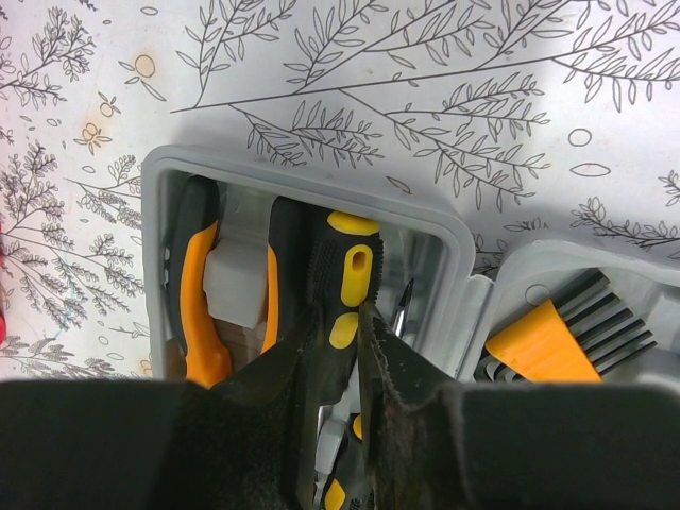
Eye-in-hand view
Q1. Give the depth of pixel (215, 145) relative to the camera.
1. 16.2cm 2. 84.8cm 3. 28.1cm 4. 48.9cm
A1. 1

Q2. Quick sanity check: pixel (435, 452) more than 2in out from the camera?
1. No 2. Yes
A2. 1

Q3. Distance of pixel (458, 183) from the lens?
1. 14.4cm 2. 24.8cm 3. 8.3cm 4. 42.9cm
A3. 1

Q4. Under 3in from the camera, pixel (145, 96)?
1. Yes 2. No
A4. 2

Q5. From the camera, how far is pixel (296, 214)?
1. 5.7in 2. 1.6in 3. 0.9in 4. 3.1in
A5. 1

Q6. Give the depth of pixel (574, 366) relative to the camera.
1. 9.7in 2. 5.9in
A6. 2

